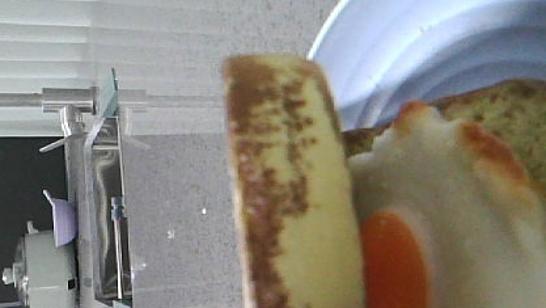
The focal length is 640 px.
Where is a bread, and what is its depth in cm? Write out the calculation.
Pixel: (290, 178)
Edges: (244, 294), (361, 282)
Size in pixels = sqrt((361 - 244)^2 + (294 - 282)^2) = 118 px
True size: about 1.9 cm
Distance from the camera = focal length * true size / size in pixels = 640 * 1.9 / 118 = 10.3 cm
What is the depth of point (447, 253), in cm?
16.0
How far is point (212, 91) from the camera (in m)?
0.470
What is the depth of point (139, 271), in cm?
81.7
